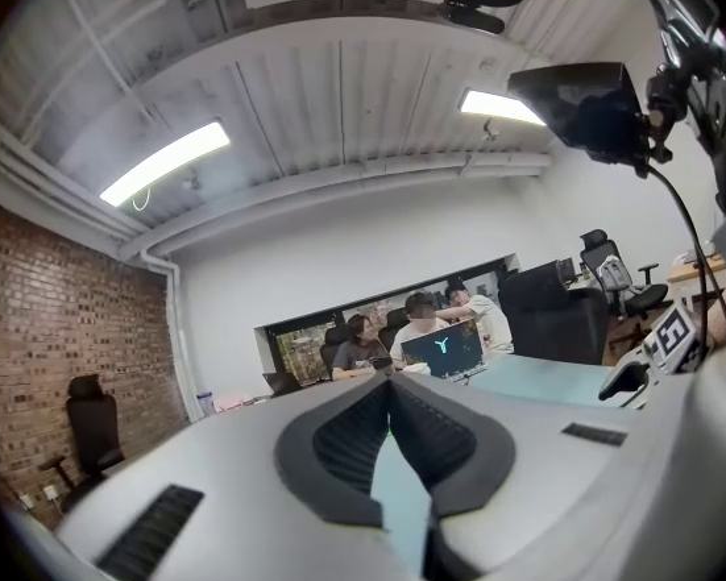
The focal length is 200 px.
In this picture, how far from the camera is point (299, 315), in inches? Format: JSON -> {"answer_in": 83.3}
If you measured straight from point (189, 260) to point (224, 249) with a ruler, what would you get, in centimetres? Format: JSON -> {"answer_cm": 55.0}
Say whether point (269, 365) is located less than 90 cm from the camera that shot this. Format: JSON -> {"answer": false}
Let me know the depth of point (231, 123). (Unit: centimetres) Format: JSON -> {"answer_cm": 113.3}
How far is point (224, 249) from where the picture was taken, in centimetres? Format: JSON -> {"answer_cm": 214.9}
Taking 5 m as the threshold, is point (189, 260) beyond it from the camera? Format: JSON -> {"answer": false}
